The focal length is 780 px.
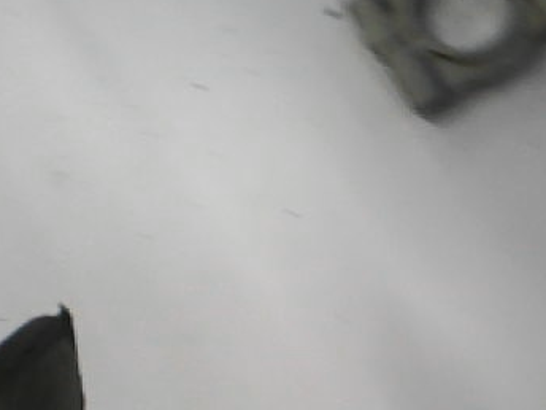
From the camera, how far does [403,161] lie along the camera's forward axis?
0.22 meters

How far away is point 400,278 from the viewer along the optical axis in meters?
0.22

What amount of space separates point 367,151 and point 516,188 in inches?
1.68

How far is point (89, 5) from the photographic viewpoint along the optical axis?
0.26 meters

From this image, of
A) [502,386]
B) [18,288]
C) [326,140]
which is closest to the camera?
[502,386]

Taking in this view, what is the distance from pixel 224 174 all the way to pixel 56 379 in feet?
0.44

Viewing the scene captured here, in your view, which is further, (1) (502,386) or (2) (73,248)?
(2) (73,248)

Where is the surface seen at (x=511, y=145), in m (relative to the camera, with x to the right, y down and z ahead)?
(0.066, -0.016, 0.213)

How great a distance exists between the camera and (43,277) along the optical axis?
0.25 m

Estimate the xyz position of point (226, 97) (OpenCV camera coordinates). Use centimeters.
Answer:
(-1.4, -3.3, 23.9)

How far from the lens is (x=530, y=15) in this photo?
0.20 metres

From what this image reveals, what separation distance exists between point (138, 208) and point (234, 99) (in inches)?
1.76

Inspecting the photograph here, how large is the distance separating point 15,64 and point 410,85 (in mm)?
133

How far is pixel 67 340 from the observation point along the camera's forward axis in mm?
113

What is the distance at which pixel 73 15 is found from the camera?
10.11 inches

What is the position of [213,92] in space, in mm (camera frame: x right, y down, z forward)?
(-18, -35, 240)

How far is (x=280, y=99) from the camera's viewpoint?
234mm

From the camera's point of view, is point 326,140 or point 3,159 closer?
point 326,140

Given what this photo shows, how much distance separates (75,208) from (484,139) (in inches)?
5.00

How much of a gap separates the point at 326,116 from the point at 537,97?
6.0cm

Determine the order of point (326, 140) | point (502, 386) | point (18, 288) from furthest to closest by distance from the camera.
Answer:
point (18, 288) → point (326, 140) → point (502, 386)

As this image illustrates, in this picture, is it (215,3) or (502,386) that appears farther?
(215,3)

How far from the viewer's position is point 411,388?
0.21 metres
